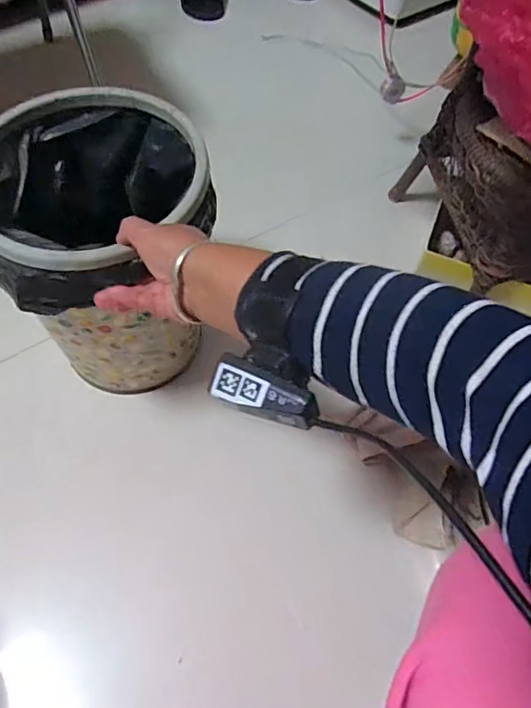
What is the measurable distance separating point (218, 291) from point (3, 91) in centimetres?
115.5

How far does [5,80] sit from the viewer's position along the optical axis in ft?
3.947

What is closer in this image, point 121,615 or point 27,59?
point 121,615

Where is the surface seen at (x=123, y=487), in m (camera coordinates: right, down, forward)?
(-0.210, 0.197, 0.791)

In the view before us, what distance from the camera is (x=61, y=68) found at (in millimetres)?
1230

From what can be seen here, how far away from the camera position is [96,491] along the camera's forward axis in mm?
782

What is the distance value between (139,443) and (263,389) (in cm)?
50.0

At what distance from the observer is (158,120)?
567 millimetres

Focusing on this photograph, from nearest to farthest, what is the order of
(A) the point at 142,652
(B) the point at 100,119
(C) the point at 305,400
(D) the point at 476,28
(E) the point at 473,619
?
(E) the point at 473,619 < (C) the point at 305,400 < (D) the point at 476,28 < (B) the point at 100,119 < (A) the point at 142,652

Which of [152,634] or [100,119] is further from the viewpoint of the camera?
[152,634]

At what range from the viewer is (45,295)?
18.95 inches

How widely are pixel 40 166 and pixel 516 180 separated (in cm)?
55.0

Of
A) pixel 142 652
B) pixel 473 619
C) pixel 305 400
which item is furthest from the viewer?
pixel 142 652

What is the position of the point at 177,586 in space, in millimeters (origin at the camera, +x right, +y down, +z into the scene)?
(-127, 335, 780)

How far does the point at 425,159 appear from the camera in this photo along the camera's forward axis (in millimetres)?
837

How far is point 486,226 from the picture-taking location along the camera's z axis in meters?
0.682

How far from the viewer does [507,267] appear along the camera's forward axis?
686 mm

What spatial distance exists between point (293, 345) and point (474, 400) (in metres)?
0.114

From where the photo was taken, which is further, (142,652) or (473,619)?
(142,652)

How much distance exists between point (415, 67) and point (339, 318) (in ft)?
3.626

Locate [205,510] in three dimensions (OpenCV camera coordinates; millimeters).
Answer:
(-88, 230, 794)

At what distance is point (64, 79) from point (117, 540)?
1060 millimetres

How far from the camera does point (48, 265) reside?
0.456 m
